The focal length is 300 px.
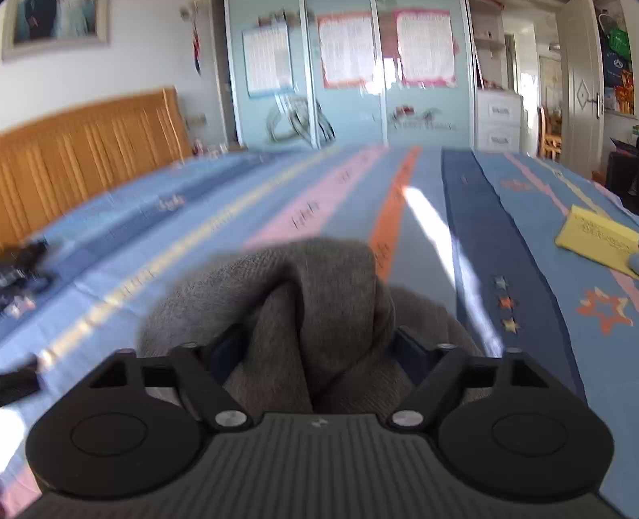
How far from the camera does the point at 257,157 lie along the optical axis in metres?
1.464

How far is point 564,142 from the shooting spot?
2211 mm

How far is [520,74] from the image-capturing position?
121.93 inches

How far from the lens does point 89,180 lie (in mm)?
1143

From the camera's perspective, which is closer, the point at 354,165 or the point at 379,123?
the point at 354,165

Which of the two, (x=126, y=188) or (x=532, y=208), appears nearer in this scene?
(x=532, y=208)

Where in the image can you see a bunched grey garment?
(303, 287)

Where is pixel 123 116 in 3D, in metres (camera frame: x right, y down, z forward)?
(-1.113, -0.810, 1.303)

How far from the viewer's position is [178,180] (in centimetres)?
125.6

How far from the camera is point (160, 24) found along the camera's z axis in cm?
146.3

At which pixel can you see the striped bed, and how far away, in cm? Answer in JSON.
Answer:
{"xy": [501, 247], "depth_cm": 47.8}

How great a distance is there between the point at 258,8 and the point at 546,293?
9.249ft

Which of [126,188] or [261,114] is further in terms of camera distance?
[261,114]

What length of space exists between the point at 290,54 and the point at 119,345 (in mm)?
2500

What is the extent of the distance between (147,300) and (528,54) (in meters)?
5.279

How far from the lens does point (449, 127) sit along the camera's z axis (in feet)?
6.696

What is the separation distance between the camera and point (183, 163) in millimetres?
1700

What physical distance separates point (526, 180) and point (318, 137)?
6.133 feet

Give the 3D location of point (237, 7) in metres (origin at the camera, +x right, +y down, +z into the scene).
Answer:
(-0.733, -2.235, 1.890)
